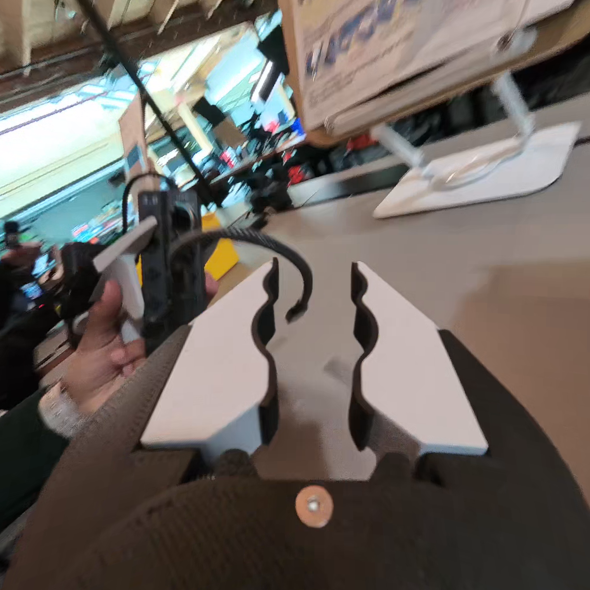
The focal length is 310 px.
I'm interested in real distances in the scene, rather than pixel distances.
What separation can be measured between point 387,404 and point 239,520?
0.04m

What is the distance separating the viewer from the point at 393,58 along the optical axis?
11.59 inches

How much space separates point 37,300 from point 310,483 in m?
1.21

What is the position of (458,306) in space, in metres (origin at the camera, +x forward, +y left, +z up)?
(0.240, -0.133, -0.010)

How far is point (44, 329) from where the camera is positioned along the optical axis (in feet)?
3.20

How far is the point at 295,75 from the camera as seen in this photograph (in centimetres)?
42.0

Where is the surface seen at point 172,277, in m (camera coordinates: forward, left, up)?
(0.252, 0.093, 0.014)

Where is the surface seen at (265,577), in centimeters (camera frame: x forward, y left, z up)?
(4.4, 0.4, -3.9)

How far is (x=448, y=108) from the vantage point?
1777 millimetres

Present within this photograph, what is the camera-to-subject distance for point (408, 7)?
10.80 inches

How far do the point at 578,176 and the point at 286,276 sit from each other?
348mm

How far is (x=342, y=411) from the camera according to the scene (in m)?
0.22

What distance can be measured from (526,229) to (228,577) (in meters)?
0.33

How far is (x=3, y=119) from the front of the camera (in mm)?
5091

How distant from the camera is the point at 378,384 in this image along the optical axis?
7.4 centimetres

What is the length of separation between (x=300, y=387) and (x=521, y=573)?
0.23 m

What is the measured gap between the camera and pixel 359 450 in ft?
0.59
